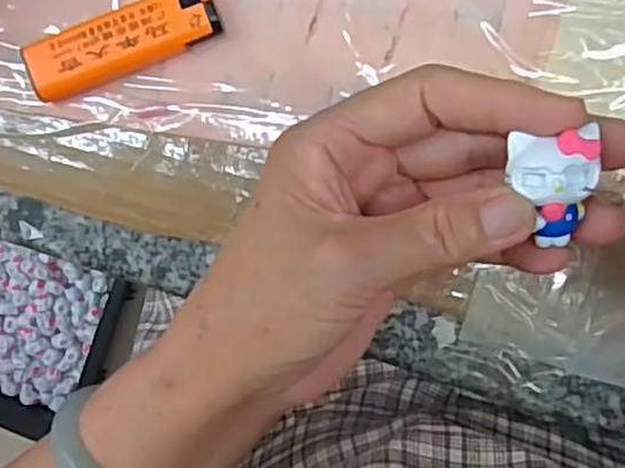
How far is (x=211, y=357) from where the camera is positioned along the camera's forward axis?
0.716ft

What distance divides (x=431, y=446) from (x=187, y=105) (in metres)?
0.17

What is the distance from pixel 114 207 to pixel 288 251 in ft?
0.42

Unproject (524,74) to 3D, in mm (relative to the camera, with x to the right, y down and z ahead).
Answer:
(82, -61, 293)

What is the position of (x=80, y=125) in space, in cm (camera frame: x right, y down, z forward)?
(-9.8, -4.5, 31.1)

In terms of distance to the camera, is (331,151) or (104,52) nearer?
(331,151)

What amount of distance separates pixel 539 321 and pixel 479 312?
2.4 centimetres

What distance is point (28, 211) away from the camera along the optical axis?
0.32 m

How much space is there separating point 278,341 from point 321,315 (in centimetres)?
1.5

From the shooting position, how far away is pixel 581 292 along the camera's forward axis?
29.5cm

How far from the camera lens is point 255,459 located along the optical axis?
1.064 ft

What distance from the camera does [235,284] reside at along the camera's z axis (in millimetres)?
217

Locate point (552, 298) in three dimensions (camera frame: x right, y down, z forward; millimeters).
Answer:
(96, 26, 295)

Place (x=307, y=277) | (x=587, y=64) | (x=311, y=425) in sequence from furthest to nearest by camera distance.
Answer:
(x=311, y=425)
(x=587, y=64)
(x=307, y=277)

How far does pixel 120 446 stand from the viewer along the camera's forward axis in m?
0.24

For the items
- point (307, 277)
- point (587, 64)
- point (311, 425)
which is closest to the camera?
point (307, 277)

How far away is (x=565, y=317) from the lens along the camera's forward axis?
0.969 ft

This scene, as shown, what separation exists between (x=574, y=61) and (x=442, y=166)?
0.09m

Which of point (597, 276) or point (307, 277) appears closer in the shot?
point (307, 277)

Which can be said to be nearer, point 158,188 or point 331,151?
point 331,151

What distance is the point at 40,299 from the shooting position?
1020 mm

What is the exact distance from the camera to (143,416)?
23.4 cm

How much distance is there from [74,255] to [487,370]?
0.18m
